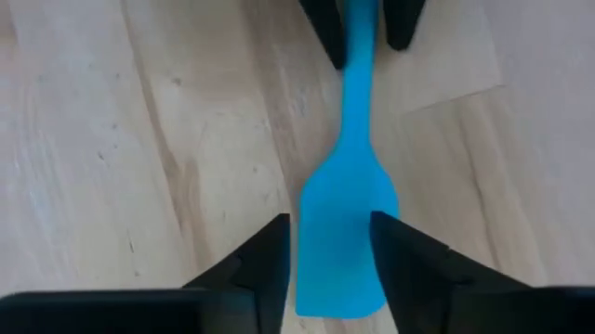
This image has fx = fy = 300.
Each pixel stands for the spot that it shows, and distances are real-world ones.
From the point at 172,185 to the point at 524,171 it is 14cm.
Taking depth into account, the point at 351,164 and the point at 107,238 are 10cm apart.
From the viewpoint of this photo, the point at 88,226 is 12cm away.
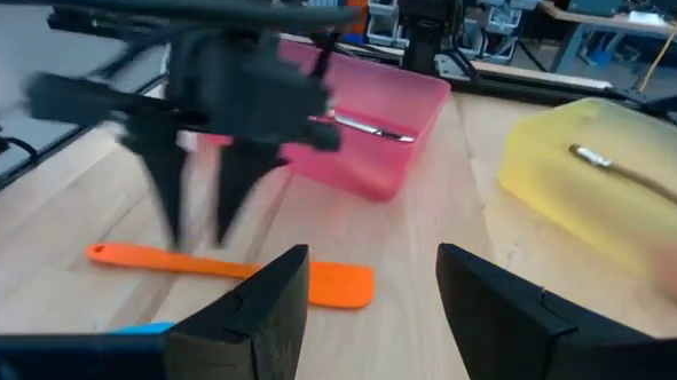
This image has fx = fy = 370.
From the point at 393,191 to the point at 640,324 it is 21cm.
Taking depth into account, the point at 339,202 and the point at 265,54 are 18cm apart.
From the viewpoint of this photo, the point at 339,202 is 34cm away.
